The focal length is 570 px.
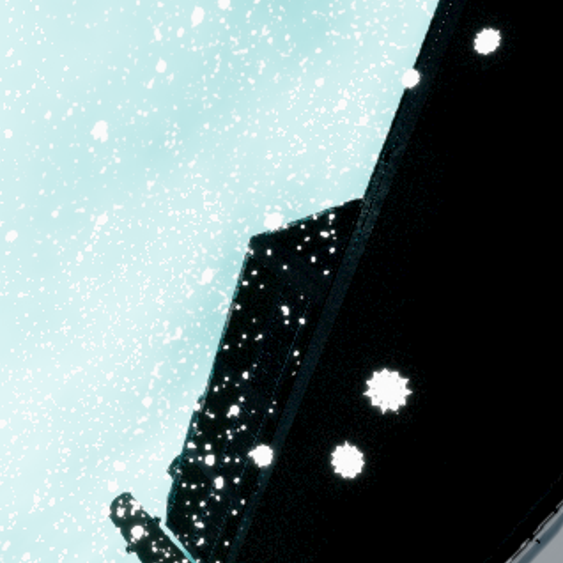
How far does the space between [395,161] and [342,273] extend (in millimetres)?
1456

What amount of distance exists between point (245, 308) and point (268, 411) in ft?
18.7

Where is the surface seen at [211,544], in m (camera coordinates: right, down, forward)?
(-5.01, 17.52, 39.26)

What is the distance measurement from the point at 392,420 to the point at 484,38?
4103 millimetres

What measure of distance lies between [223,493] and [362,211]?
33.3 meters

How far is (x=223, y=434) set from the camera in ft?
114

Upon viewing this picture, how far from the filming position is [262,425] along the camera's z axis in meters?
32.2

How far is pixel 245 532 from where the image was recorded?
930cm

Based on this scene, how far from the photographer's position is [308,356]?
23.7ft

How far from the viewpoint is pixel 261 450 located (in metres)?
4.13

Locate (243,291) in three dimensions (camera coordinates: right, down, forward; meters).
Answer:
(-2.20, 0.46, 30.03)

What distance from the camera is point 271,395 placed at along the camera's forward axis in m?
31.3

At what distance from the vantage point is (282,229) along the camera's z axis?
30.2 metres

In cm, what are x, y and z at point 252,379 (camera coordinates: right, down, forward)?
(-184, 532, 3174)

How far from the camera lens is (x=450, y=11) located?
4.80 meters

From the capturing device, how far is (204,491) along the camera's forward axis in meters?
37.8
